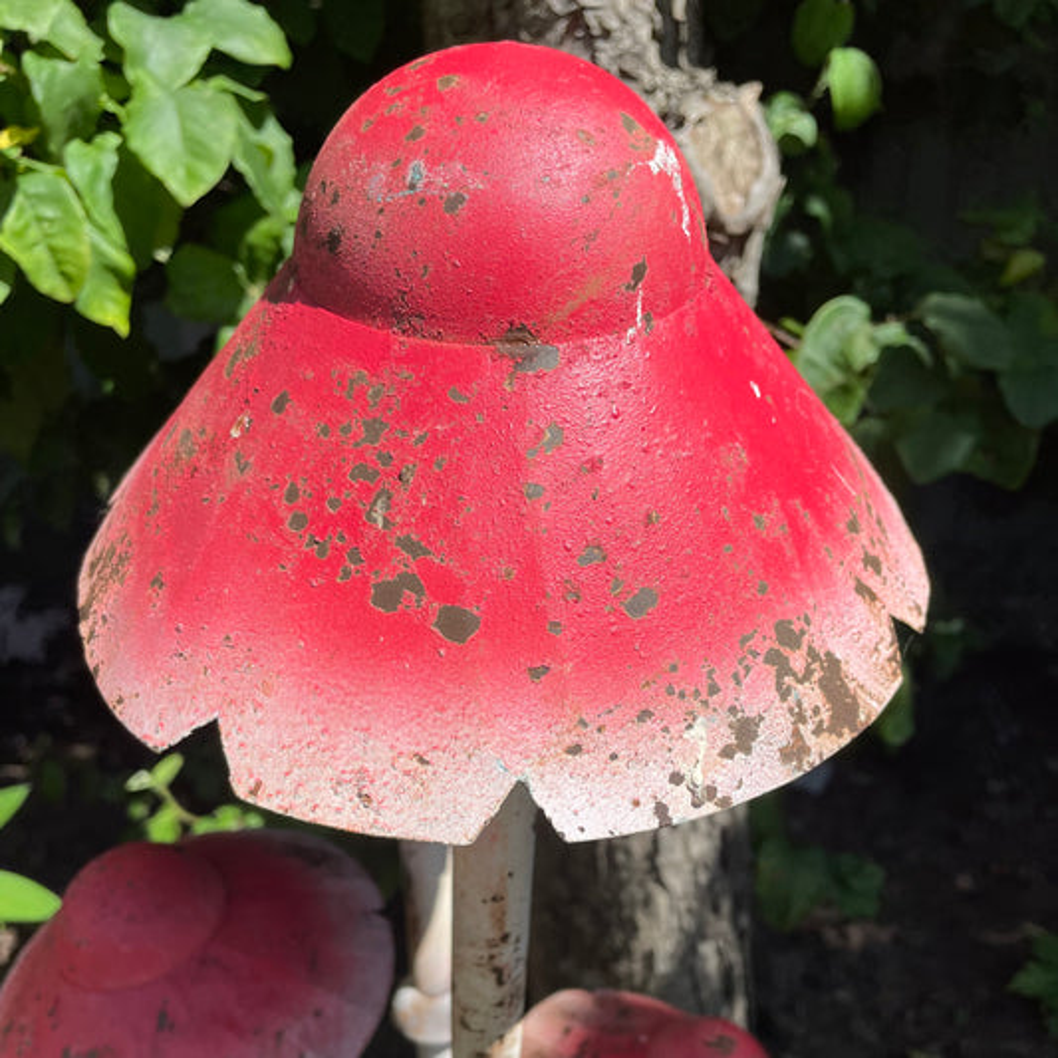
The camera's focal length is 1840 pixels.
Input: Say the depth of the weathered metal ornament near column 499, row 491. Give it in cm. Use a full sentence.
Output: In camera coordinates, the weathered metal ornament near column 499, row 491 has a depth of 45.6 centimetres.
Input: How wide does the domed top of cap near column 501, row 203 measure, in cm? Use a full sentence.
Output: The span of the domed top of cap near column 501, row 203 from edge to edge is 9.9 centimetres.
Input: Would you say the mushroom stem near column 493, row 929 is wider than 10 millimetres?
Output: Yes.
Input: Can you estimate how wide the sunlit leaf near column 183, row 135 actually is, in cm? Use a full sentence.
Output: The estimated width of the sunlit leaf near column 183, row 135 is 4.3 centimetres.
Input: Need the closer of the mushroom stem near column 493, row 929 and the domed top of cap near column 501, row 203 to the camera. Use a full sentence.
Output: In the comparison between the mushroom stem near column 493, row 929 and the domed top of cap near column 501, row 203, the closer to the camera is the domed top of cap.
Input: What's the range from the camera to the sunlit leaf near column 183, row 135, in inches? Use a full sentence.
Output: In this image, the depth of the sunlit leaf near column 183, row 135 is roughly 26.6 inches.
